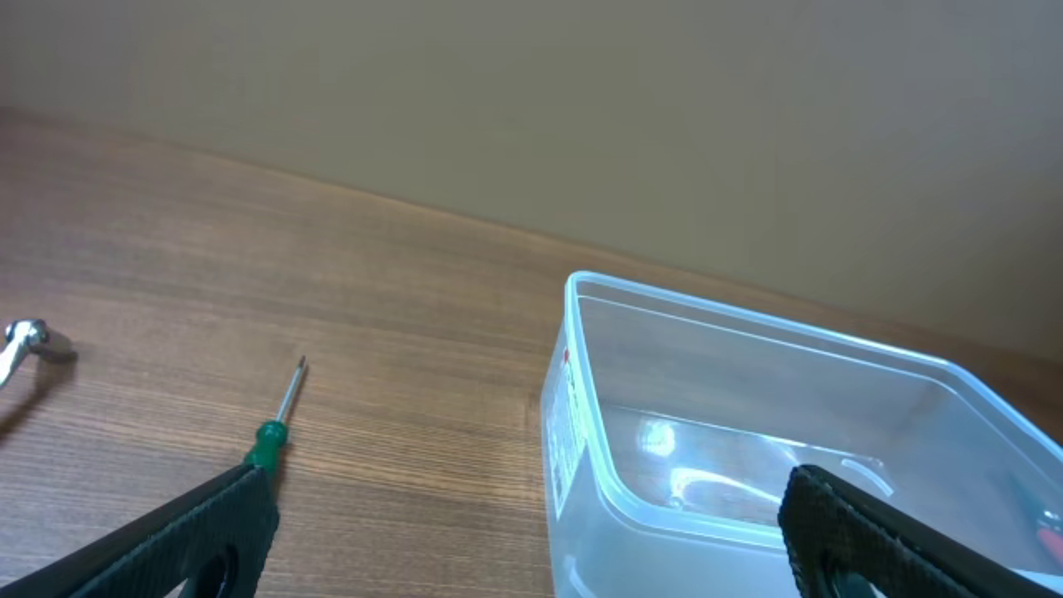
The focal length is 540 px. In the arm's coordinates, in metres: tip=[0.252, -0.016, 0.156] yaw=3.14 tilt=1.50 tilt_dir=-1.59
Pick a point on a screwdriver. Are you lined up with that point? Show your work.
Screwdriver: pixel (271, 437)
Going straight down, the gripper lands: below the image
Error right in the image ≈ -0.093 m
Error up in the image ≈ 0.136 m
Image right, in the arm's axes = (cos(yaw), sin(yaw)) = (cos(3.14), sin(3.14)) = (-1.000, 0.002)
Image up, in the arm's axes = (-sin(yaw), cos(yaw)) = (-0.002, -1.000)
Move = error right × image right + error up × image up = -0.093 × (-1.000, 0.002) + 0.136 × (-0.002, -1.000) = (0.093, -0.136) m
Target = tip + move = (0.252, -0.016) + (0.093, -0.136) = (0.345, -0.152) m
Distance to move = √(0.093² + (-0.136)²) = 0.165 m
Lined up (within 0.02 m)? 0.165 ≥ 0.02, so no
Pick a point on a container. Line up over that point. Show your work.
Container: pixel (706, 392)
Going straight down, the gripper lands: below the image
Error right in the image ≈ 0.169 m
Error up in the image ≈ 0.233 m
Image right, in the arm's axes = (cos(yaw), sin(yaw)) = (cos(3.14), sin(3.14)) = (-1.000, 0.002)
Image up, in the arm's axes = (-sin(yaw), cos(yaw)) = (-0.002, -1.000)
Move = error right × image right + error up × image up = 0.169 × (-1.000, 0.002) + 0.233 × (-0.002, -1.000) = (-0.169, -0.233) m
Target = tip + move = (0.252, -0.016) + (-0.169, -0.233) = (0.083, -0.249) m
Distance to move = √((-0.169)² + (-0.233)²) = 0.288 m
Lined up to begin with (within 0.02 m)? 0.288 ≥ 0.02, so no
